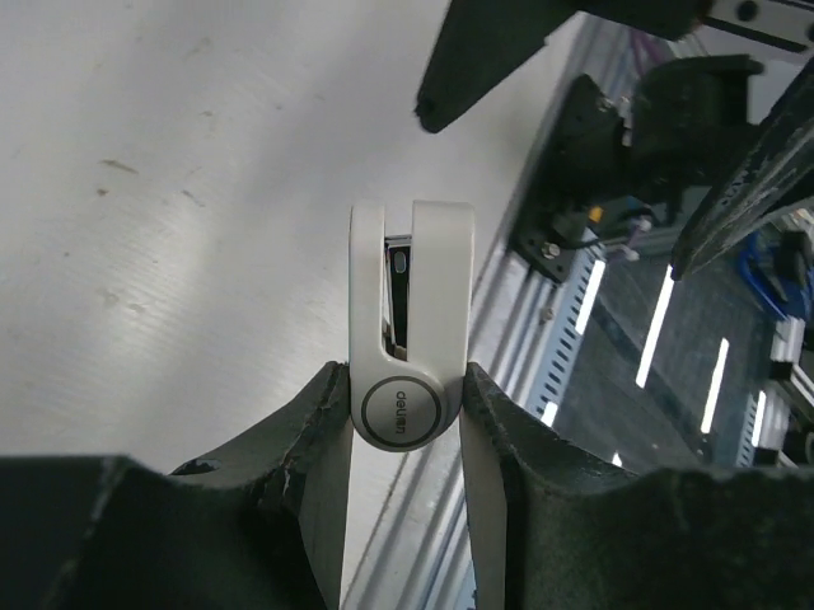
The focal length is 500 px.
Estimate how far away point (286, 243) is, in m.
0.30
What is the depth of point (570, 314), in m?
0.45
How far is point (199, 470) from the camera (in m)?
0.07
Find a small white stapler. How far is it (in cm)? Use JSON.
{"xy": [408, 361], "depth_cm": 12.5}
